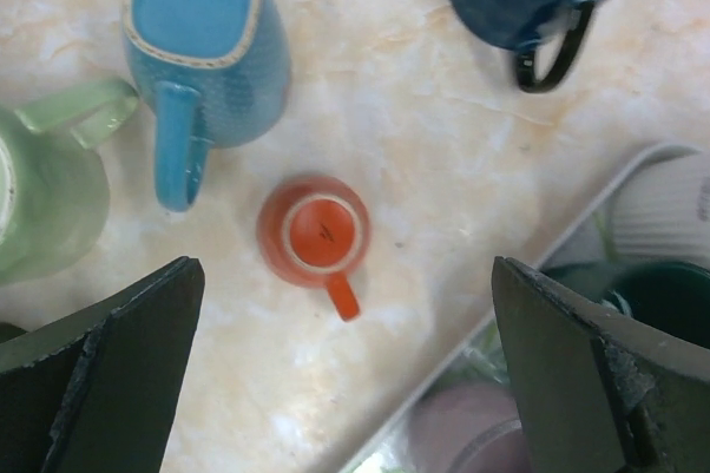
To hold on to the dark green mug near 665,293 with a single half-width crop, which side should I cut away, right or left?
left
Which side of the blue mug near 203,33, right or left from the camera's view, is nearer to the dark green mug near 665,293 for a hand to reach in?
right
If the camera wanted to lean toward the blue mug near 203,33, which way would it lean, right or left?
left
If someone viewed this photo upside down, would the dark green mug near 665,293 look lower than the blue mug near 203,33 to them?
no
